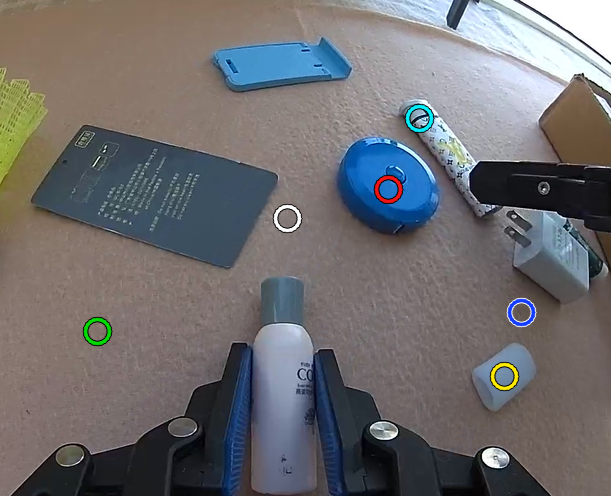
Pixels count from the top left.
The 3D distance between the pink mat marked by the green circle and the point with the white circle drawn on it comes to 0.088 meters.
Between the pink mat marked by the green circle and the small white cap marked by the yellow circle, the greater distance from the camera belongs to the small white cap.
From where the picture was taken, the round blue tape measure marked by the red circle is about 0.162 meters away.
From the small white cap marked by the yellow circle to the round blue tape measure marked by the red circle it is 0.098 meters.
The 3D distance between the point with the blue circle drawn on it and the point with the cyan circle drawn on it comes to 0.123 meters.
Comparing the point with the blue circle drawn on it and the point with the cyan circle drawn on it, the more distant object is the point with the cyan circle drawn on it.
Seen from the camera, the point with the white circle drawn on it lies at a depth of 0.157 meters.
